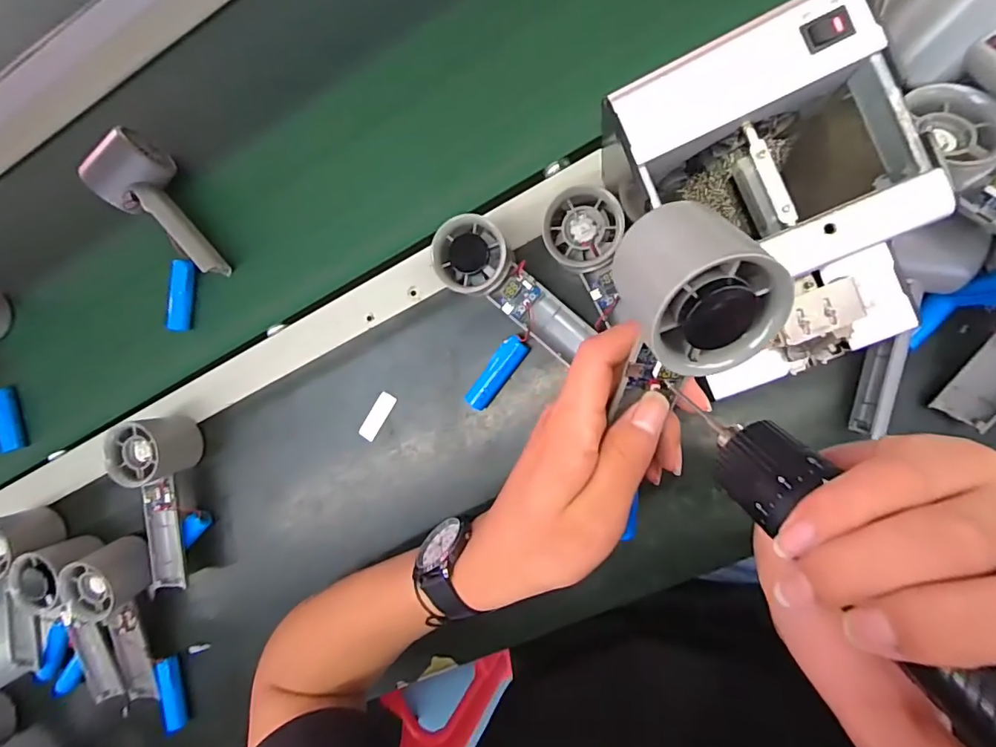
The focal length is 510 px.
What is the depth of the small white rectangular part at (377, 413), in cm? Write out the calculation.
Edge pixels: (391, 394), (364, 438)
Real size ≈ 4.6 cm
Size in pixels = √((391 − 364)² + (438 − 394)²) = 52 px
Depth = focal length × real size / size in pixels = 510 × 4.6 / 52 = 45.1 cm
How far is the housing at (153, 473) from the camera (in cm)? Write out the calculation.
Edge pixels: (149, 418), (174, 587)
Real size ≈ 16.0 cm
Size in pixels = √((174 − 149)² + (587 − 418)²) = 171 px
Depth = focal length × real size / size in pixels = 510 × 16.0 / 171 = 47.7 cm
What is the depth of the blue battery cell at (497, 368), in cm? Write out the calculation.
Edge pixels: (522, 337), (471, 407)
Real size ≈ 7.2 cm
Size in pixels = √((522 − 471)² + (407 − 337)²) = 87 px
Depth = focal length × real size / size in pixels = 510 × 7.2 / 87 = 42.2 cm
